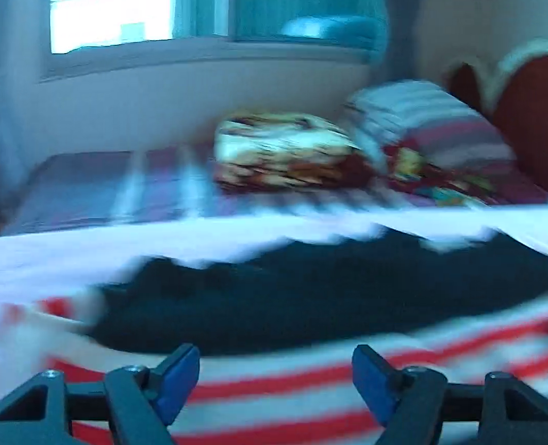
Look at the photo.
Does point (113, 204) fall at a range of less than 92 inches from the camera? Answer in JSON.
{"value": true}

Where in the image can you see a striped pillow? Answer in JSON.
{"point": [431, 127]}

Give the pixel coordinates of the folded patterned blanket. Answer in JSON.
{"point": [286, 152]}

